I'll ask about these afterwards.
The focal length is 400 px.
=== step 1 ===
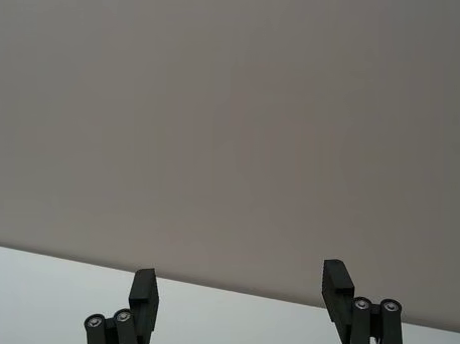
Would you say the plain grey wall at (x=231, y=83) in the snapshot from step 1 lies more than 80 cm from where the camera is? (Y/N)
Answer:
N
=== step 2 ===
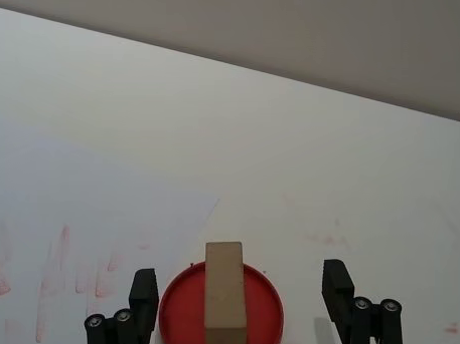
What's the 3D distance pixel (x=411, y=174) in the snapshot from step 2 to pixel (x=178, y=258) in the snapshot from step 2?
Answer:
19.3 cm
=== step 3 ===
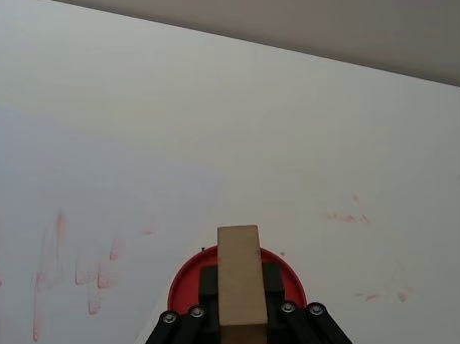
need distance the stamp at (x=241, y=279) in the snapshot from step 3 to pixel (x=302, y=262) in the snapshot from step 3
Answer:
7.3 cm
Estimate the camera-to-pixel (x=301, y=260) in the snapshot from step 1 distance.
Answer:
44.1 cm
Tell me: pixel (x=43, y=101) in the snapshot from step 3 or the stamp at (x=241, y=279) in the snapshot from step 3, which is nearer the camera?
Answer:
the stamp at (x=241, y=279) in the snapshot from step 3
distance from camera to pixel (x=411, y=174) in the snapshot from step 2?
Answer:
30.9 cm
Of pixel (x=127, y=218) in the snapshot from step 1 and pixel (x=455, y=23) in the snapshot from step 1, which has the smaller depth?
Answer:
pixel (x=455, y=23) in the snapshot from step 1
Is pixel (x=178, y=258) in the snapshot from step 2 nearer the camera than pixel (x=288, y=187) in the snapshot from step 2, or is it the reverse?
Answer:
pixel (x=178, y=258) in the snapshot from step 2
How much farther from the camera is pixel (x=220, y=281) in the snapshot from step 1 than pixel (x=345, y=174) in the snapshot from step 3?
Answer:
21.4 cm
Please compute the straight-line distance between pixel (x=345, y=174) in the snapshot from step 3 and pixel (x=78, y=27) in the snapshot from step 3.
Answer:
29.3 cm
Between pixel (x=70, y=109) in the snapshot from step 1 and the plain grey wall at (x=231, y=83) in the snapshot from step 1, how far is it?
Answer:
19.0 cm
